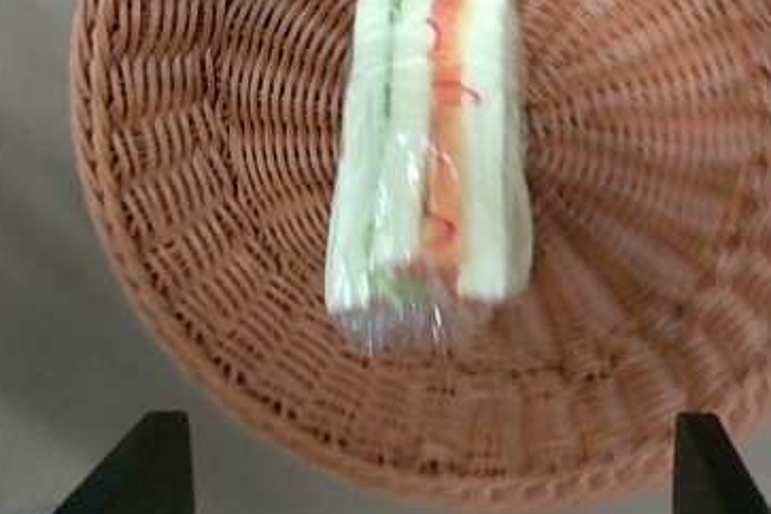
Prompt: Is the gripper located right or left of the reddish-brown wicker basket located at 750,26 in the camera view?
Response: left

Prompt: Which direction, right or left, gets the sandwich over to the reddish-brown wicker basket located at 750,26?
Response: right

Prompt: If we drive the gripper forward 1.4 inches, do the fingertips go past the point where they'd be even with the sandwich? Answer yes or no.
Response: no

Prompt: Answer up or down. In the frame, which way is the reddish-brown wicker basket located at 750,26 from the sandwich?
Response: up

